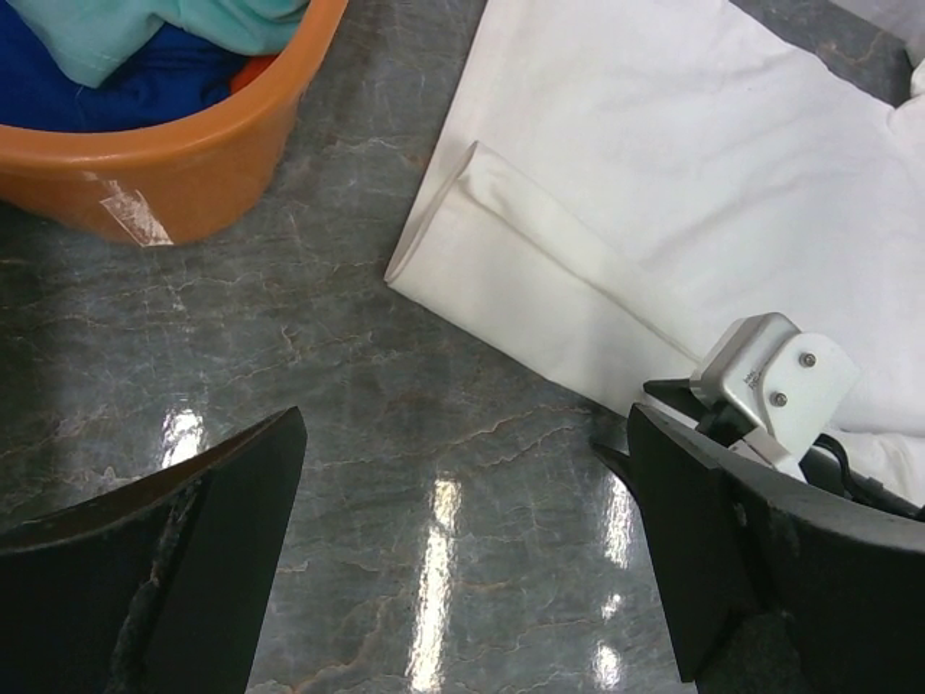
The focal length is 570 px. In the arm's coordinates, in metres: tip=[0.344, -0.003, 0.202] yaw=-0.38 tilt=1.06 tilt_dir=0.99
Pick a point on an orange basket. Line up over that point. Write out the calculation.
Orange basket: pixel (113, 172)
Where the gripper would land: (355, 426)
Gap right in the picture ≈ -0.092 m
Gap up in the picture ≈ 0.067 m
Picture right, in the arm's axes = (cos(yaw), sin(yaw)) = (cos(-0.38), sin(-0.38)) = (0.929, -0.371)
Picture up, in the arm's axes = (-sin(yaw), cos(yaw)) = (0.371, 0.929)
Move = gap right × picture right + gap up × picture up = -0.092 × (0.929, -0.371) + 0.067 × (0.371, 0.929) = (-0.061, 0.096) m
New position = tip + move = (0.344, -0.003) + (-0.061, 0.096) = (0.283, 0.093) m
Length of the move = √((-0.061)² + 0.096²) = 0.114 m
Lined up to begin with (within 0.02 m)? 0.114 ≥ 0.02, so no
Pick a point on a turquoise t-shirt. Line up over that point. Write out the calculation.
Turquoise t-shirt: pixel (91, 36)
Where the gripper would land: (355, 426)
Gap right in the picture ≈ -0.125 m
Gap up in the picture ≈ 0.157 m
Picture right, in the arm's axes = (cos(yaw), sin(yaw)) = (cos(-0.38), sin(-0.38)) = (0.929, -0.371)
Picture up, in the arm's axes = (-sin(yaw), cos(yaw)) = (0.371, 0.929)
Move = gap right × picture right + gap up × picture up = -0.125 × (0.929, -0.371) + 0.157 × (0.371, 0.929) = (-0.058, 0.192) m
New position = tip + move = (0.344, -0.003) + (-0.058, 0.192) = (0.286, 0.189) m
Length of the move = √((-0.058)² + 0.192²) = 0.201 m
Lined up to begin with (within 0.02 m)? 0.201 ≥ 0.02, so no
